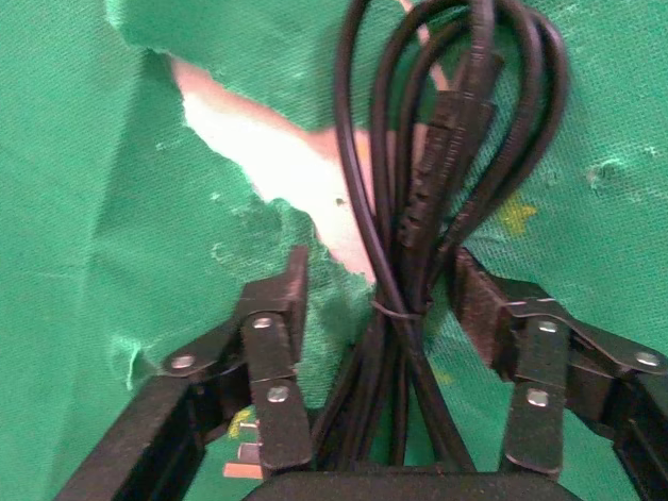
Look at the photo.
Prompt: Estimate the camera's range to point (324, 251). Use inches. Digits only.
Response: 6.7

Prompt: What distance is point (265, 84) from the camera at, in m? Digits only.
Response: 0.162

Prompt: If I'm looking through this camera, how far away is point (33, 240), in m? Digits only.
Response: 0.198

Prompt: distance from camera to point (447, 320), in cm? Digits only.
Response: 17.4

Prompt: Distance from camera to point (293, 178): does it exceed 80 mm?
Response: Yes.

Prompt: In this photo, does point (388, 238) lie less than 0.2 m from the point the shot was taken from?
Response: Yes.

